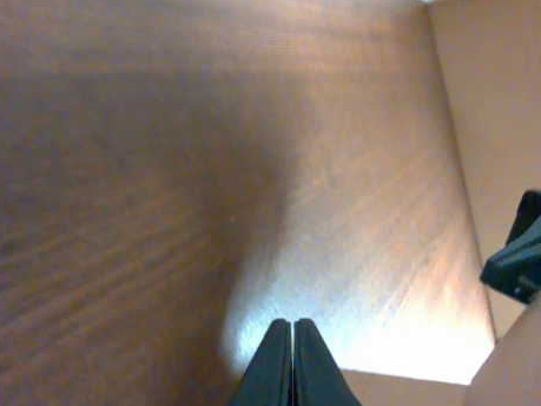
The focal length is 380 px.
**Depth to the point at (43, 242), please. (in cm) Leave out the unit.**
14.9

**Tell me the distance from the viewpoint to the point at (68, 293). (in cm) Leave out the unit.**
15.4

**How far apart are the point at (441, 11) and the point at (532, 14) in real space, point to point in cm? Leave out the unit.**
17.2

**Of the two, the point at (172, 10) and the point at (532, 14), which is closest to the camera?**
point at (172, 10)

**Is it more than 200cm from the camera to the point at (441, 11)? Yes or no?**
No.

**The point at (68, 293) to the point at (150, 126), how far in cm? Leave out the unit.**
8.6

